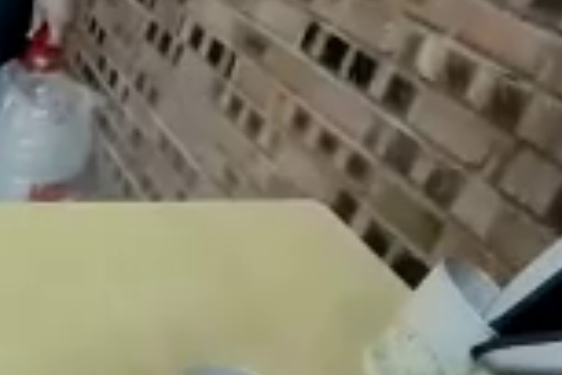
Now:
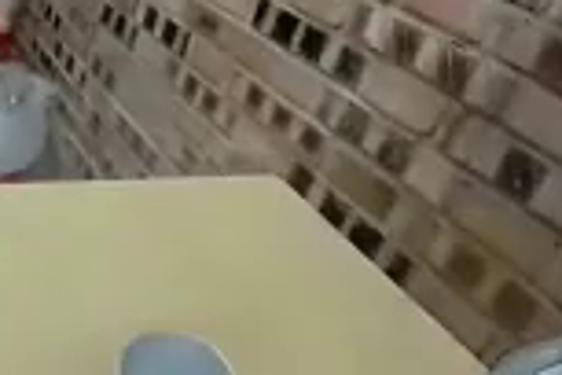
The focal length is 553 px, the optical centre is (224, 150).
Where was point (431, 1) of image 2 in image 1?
[485, 32]
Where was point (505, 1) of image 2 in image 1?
[560, 35]
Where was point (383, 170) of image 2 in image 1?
[430, 201]
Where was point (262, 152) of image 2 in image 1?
[306, 177]
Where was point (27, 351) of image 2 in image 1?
[74, 374]
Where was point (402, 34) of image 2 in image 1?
[454, 64]
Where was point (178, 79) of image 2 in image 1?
[222, 99]
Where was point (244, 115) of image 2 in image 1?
[289, 139]
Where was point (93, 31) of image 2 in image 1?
[138, 47]
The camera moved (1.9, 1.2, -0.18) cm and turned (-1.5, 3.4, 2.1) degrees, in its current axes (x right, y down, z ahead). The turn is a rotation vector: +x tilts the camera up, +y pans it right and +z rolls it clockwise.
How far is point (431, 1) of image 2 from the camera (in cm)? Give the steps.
Same point in image 1: (485, 32)
Lens distortion: too large to triangulate
Depth: about 61.5 cm
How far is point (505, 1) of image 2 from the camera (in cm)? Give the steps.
Same point in image 1: (560, 35)
Lens distortion: too large to triangulate
Depth: about 54.6 cm
